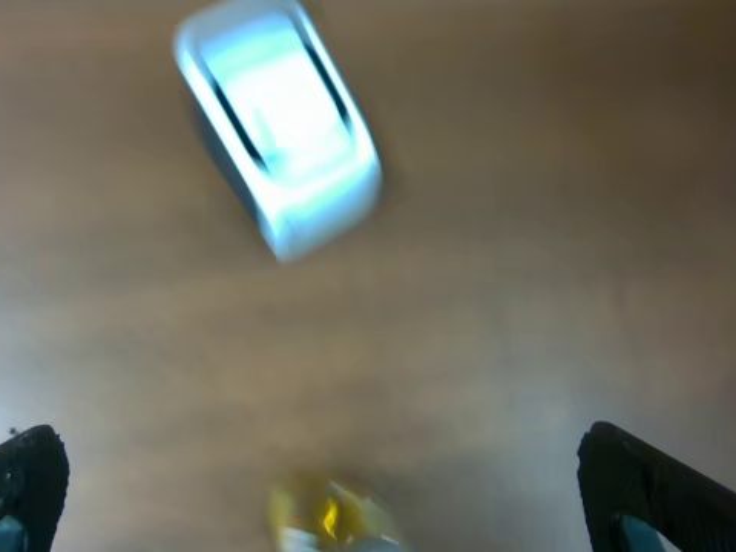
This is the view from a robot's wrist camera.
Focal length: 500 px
(1) Tell me the distance from the viewpoint to the surface at [160, 210].
Solution: 332 millimetres
(2) What is the distance between the camera and the surface at [512, 298]?
Solution: 374 millimetres
(3) Q: distance between the surface at [512, 298] and the surface at [442, 186]?
Solution: 100 millimetres
(4) What is the distance between the camera and the surface at [722, 446]?
Solution: 376 millimetres
